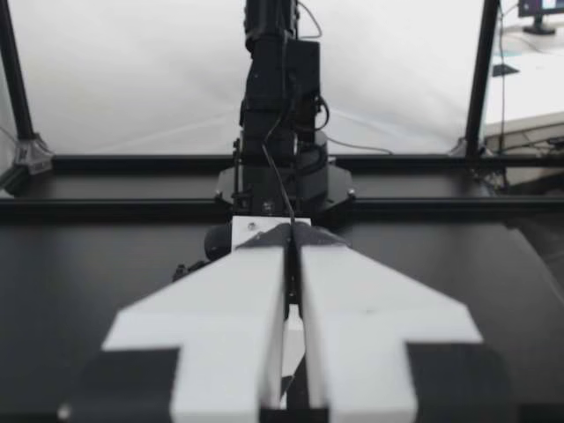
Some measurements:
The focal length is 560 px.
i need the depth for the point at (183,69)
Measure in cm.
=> It's 97.3 centimetres away.
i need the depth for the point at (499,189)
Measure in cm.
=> It's 86.9 centimetres away.
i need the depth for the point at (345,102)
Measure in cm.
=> It's 99.1 centimetres away.
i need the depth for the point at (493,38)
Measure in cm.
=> It's 85.9 centimetres away.
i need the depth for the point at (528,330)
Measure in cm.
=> It's 56.0 centimetres away.
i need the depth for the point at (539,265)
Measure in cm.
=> It's 66.1 centimetres away.
